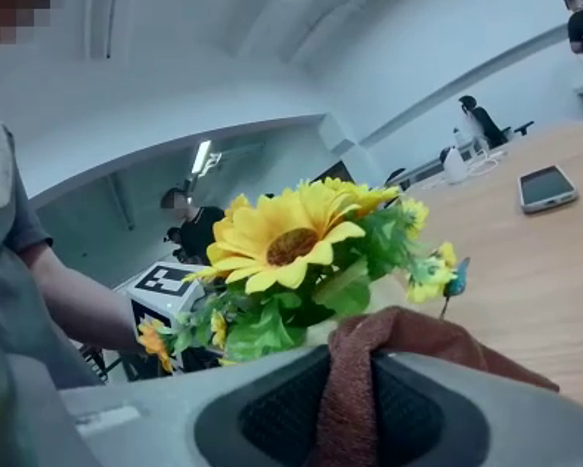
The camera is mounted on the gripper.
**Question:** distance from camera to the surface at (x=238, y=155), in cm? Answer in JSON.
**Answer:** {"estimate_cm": 492}

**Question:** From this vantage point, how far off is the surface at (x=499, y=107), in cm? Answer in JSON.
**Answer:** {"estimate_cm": 172}

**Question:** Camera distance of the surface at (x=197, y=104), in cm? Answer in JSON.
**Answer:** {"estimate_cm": 226}

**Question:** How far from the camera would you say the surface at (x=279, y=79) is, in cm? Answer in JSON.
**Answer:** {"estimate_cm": 290}

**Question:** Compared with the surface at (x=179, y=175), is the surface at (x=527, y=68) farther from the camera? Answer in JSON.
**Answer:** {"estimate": false}

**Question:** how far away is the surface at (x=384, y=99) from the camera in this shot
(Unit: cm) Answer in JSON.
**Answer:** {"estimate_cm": 269}

